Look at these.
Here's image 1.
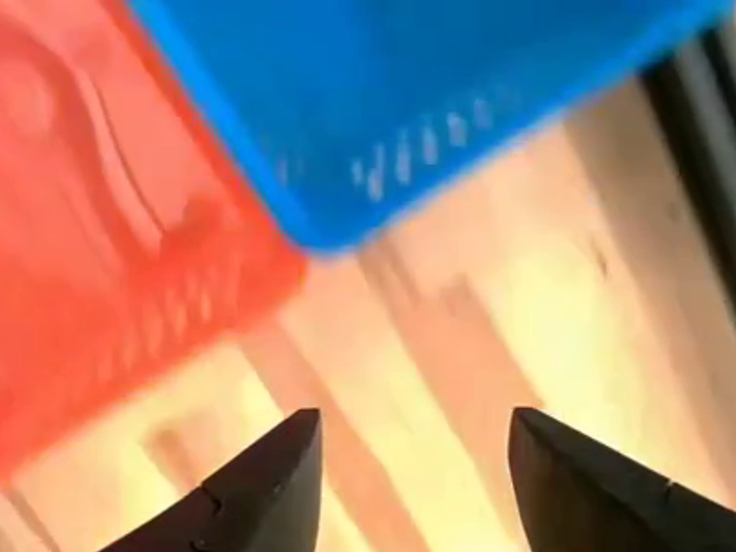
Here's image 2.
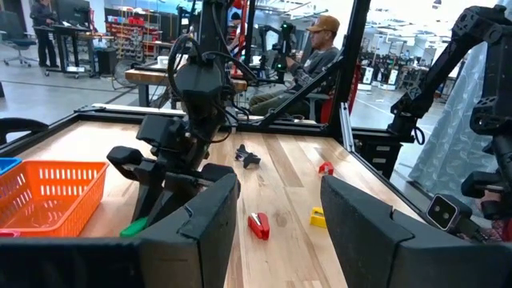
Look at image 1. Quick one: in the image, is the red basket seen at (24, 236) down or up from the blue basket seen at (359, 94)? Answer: Down
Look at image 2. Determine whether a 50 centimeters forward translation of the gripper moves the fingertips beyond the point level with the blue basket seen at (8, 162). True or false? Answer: True
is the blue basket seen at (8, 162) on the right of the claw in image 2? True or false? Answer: False
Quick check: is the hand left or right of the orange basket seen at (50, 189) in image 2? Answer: Right
